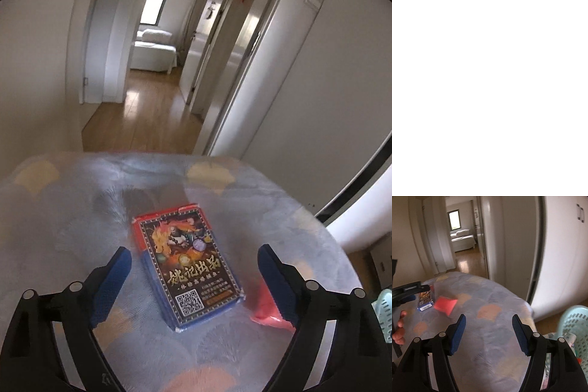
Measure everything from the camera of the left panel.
Is the card box at pixel (189, 268) less than 3in from the camera? Answer yes or no. -> No
Where along the depth axis is the patterned bedspread at pixel (44, 226), counting from the camera, in inches? Number only. -> 4.8
I need to know which of the spot at pixel (244, 192) and the spot at pixel (334, 148) is farther from the camera. -> spot at pixel (334, 148)
Is it more than 230in from the camera to the spot at pixel (141, 61)? Answer yes or no. -> No
Range to the spot at pixel (211, 104), in inches? Number only. -> 37.9
Say the depth of the spot at pixel (276, 81). Answer in inches. Number only. -> 25.7
How far into the scene is the spot at pixel (152, 58), counting from the camera, in inches? Number only. -> 98.0
Quick check: how far is the card box at pixel (189, 268) from the spot at pixel (211, 104), in inches? Number only. -> 40.1
